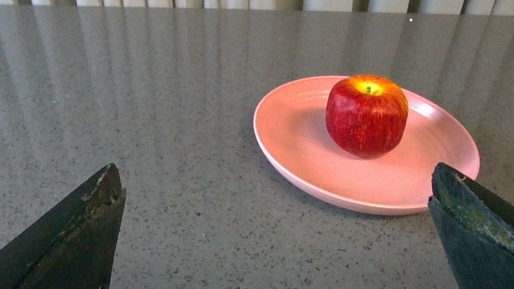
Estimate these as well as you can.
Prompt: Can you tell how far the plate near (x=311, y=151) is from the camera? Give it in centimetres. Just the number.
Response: 34.9

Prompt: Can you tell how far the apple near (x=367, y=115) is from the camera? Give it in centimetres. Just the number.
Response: 30.2

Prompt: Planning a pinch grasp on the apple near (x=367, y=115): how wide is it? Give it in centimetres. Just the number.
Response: 6.6

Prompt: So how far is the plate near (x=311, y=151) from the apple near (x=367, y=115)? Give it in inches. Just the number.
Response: 2.7

